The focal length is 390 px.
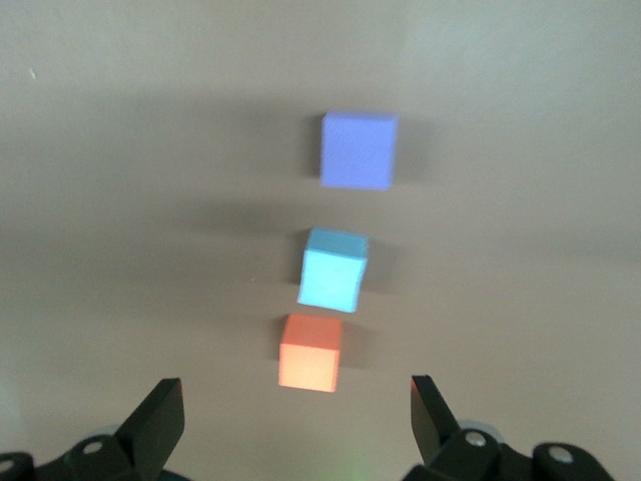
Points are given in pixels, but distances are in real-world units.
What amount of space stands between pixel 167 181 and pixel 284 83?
0.165 meters

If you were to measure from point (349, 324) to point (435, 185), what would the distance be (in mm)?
192

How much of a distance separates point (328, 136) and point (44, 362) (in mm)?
531

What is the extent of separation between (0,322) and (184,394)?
0.269 metres

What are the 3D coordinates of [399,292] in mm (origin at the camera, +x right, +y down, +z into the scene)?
(86, 57, 440)

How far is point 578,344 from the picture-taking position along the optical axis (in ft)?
1.445

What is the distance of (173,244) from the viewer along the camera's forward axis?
1.464ft

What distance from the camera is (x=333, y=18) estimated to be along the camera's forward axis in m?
0.335

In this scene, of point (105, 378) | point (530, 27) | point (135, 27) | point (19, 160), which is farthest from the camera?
point (105, 378)

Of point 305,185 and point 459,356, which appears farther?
point 459,356

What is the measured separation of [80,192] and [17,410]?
16.16 inches

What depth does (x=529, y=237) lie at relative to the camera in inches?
15.61

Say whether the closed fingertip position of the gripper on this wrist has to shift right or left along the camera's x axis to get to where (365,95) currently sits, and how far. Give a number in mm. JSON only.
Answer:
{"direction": "right", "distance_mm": 50}

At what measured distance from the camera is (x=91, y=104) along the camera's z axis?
39.0cm

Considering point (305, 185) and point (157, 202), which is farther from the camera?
point (157, 202)

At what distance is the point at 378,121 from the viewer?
0.310 m

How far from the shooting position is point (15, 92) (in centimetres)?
39.4

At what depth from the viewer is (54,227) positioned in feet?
1.493

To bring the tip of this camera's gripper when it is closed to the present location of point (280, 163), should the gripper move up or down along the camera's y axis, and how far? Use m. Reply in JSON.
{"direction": "up", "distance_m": 0.139}

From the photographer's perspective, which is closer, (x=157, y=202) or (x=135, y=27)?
(x=135, y=27)

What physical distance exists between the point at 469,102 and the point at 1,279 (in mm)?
594

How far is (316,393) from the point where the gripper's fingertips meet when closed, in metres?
0.380

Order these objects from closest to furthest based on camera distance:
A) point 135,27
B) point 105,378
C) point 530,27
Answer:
1. point 530,27
2. point 135,27
3. point 105,378

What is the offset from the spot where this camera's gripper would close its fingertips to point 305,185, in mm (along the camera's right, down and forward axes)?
(-7, -118, 237)

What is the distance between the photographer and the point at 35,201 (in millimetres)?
444

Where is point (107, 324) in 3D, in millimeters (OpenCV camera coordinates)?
(-284, 108, 507)

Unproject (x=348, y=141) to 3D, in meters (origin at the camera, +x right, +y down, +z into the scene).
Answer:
(0.020, -0.082, 0.318)
